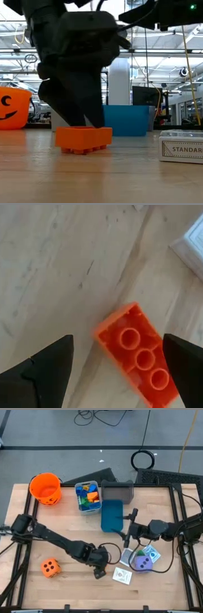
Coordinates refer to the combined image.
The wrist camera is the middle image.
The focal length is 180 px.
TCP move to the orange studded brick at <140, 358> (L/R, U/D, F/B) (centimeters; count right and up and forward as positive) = 1.4, -1.1, -0.3
